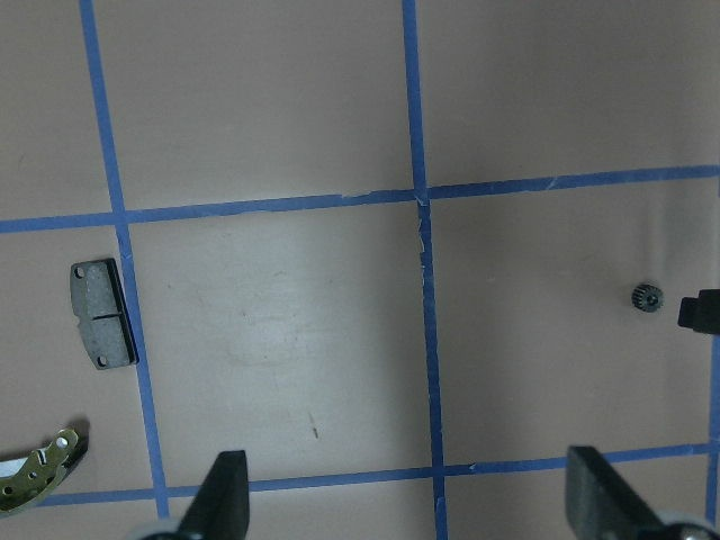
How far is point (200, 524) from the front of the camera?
11.0 cm

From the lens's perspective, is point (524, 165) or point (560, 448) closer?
point (524, 165)

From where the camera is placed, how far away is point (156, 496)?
45.6cm

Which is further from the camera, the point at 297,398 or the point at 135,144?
the point at 297,398

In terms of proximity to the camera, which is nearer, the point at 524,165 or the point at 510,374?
the point at 524,165

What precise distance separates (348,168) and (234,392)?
0.210 metres

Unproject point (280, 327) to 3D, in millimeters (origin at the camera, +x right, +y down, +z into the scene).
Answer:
(-68, 46, 433)

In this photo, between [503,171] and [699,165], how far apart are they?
157 millimetres

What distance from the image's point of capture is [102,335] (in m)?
0.422

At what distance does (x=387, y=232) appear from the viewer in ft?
1.382

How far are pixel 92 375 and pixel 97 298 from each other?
0.230 ft

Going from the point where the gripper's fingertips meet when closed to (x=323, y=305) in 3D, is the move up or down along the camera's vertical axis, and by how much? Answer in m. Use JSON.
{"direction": "up", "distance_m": 0.030}

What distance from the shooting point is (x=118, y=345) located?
423mm

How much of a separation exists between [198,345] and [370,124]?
9.02 inches

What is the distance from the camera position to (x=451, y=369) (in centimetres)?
44.1

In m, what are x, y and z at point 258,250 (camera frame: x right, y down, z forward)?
(-0.085, -0.018, 0.423)

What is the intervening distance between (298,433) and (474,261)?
209 millimetres

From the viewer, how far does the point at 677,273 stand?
1.408 feet

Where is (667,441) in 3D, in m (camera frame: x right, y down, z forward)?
(0.265, 0.148, 0.453)

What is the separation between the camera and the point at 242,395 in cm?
44.2

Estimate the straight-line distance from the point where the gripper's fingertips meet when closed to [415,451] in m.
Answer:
0.310

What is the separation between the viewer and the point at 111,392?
1.444ft

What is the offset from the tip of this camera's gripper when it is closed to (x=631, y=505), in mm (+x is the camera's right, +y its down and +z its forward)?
(46, -7, -47)

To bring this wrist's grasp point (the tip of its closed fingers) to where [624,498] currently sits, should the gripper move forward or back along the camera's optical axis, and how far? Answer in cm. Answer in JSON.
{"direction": "back", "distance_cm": 4.5}

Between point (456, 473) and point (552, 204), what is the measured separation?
24.4 cm
